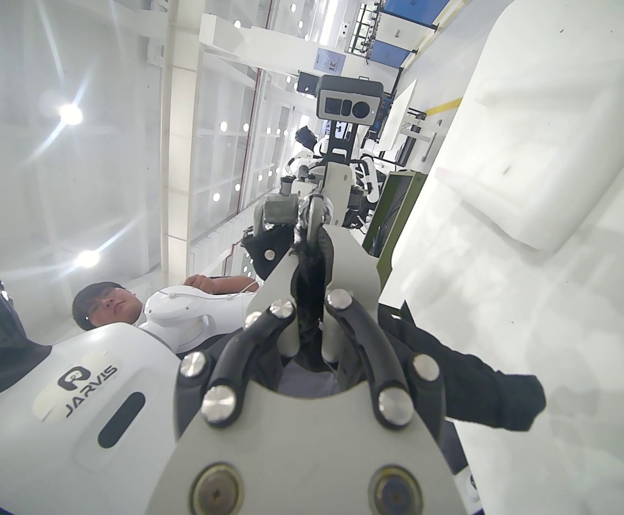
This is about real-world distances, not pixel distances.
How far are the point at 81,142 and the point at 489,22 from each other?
16.133 feet

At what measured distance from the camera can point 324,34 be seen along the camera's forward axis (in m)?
5.39

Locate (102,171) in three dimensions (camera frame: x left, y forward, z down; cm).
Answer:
(311.0, 327.8, -113.3)

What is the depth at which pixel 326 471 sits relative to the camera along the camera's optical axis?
1.79 inches

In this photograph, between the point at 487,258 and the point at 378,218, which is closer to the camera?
the point at 487,258

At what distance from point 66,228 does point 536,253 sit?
4637mm

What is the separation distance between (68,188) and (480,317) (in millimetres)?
4480

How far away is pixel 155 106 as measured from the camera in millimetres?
3723

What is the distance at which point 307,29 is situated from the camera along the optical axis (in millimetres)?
5439

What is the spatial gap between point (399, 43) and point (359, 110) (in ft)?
18.73

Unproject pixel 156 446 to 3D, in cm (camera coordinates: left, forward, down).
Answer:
(19.1, 26.7, 24.5)

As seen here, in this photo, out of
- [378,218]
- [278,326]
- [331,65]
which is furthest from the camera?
[331,65]

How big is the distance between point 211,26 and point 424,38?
3620 millimetres

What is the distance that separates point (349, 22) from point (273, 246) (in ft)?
24.33

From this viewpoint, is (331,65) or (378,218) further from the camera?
(331,65)

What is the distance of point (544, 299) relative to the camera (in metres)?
0.21

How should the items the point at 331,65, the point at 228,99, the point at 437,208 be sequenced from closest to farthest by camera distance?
the point at 437,208
the point at 331,65
the point at 228,99

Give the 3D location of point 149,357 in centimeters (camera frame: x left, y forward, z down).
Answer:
(24.3, 33.7, 16.4)

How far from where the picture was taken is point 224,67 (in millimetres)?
4545

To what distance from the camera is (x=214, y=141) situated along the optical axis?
4.95m

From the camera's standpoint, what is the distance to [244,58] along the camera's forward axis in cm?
426.4

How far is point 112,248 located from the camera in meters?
3.79

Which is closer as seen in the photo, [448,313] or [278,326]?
[278,326]
